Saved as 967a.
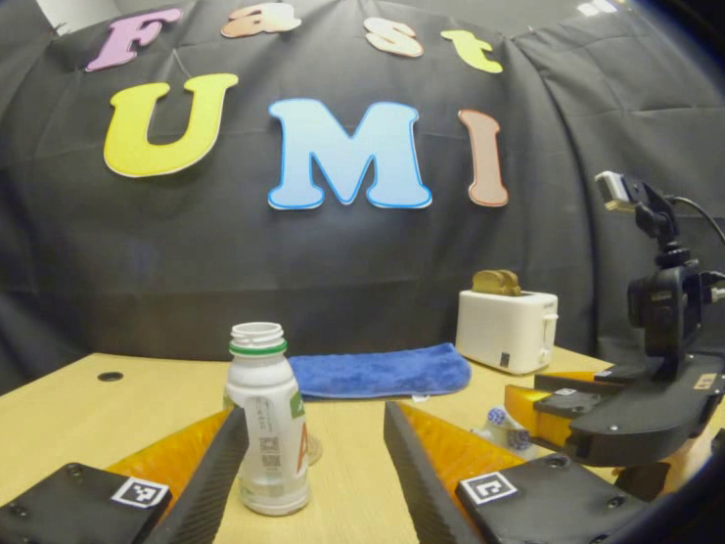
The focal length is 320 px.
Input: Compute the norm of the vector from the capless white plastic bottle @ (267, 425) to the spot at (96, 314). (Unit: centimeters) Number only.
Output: 65.5
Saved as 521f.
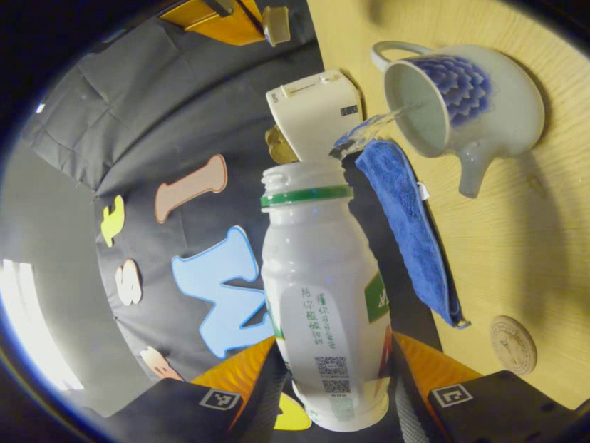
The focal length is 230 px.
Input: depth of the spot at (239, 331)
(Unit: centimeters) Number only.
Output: 56.4
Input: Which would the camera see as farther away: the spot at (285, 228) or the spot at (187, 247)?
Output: spot at (187, 247)
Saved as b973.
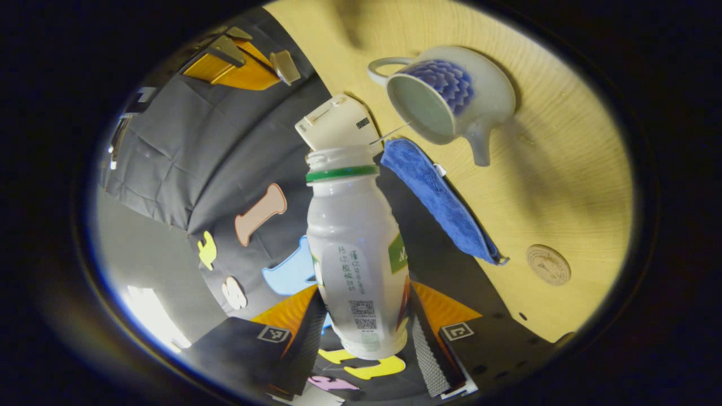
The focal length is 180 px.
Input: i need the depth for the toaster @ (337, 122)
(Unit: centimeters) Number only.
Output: 35.2
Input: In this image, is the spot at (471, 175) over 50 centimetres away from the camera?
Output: No.
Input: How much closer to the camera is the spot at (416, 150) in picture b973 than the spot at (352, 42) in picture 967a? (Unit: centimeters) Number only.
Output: 35.7
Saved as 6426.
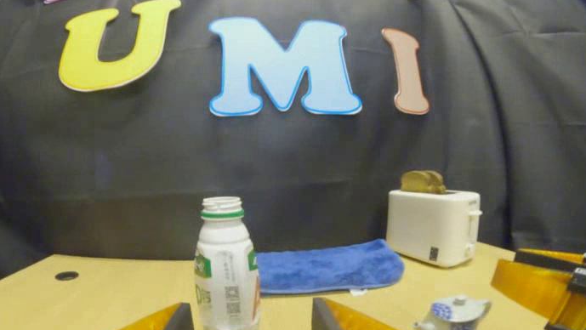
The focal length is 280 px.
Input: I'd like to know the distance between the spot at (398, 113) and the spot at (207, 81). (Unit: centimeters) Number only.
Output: 50.6
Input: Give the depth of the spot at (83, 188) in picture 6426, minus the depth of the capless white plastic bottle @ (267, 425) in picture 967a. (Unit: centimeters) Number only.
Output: 32.2
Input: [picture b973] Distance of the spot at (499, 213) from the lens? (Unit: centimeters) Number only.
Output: 24.4
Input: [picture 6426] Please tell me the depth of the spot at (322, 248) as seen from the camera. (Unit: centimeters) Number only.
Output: 59.0
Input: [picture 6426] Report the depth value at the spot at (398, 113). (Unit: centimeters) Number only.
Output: 70.6
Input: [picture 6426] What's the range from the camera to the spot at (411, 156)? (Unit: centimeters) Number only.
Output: 70.4
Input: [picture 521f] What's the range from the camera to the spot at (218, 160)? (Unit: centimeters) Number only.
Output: 66.1
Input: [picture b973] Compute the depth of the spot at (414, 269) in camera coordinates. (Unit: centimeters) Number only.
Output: 48.9
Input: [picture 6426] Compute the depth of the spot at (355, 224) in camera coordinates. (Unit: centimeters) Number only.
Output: 65.1
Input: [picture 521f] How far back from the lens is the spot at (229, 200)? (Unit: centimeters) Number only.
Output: 62.4
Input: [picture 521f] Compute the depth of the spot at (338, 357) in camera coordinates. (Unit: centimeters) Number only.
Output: 7.8
